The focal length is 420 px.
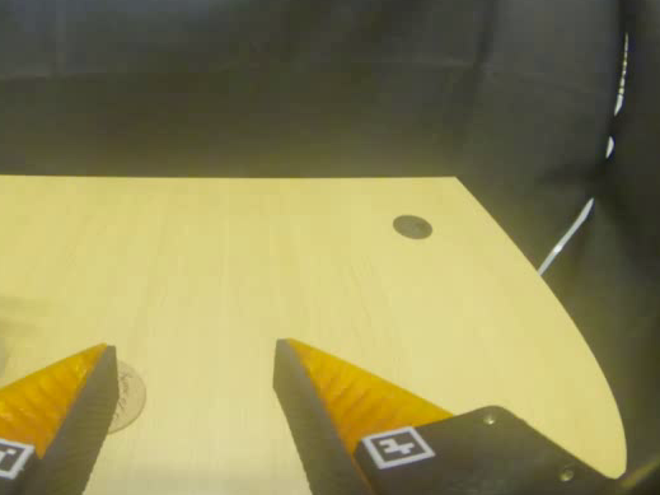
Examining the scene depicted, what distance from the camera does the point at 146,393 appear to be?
0.941 feet

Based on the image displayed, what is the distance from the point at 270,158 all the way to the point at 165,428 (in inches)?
17.30

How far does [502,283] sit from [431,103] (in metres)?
0.30

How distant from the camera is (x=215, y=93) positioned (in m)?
0.50

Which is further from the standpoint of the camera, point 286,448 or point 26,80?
point 26,80

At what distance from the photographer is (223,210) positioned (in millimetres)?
515

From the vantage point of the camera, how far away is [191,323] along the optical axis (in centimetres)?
35.9

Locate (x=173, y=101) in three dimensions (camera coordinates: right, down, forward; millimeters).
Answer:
(-210, -230, 502)

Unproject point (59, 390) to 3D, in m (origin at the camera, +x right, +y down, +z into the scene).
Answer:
(-0.078, 0.056, 0.101)

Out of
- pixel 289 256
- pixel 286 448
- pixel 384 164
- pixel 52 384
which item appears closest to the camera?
pixel 52 384

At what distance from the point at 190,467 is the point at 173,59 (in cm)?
52.8

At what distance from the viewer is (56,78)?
454 mm

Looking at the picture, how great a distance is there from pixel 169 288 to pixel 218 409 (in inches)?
6.34

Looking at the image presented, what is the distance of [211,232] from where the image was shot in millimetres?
476

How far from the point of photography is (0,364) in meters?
0.26

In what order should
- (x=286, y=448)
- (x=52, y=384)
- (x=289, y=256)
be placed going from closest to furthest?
(x=52, y=384) < (x=286, y=448) < (x=289, y=256)

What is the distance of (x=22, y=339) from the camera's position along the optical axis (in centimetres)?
29.3

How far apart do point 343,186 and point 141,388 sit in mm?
416

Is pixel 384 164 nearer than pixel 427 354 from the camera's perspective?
No

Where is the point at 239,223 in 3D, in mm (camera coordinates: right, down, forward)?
(-111, -33, 498)

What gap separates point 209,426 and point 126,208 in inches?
14.24

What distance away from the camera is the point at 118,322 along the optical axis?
1.125 feet

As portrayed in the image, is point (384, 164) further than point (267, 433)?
Yes
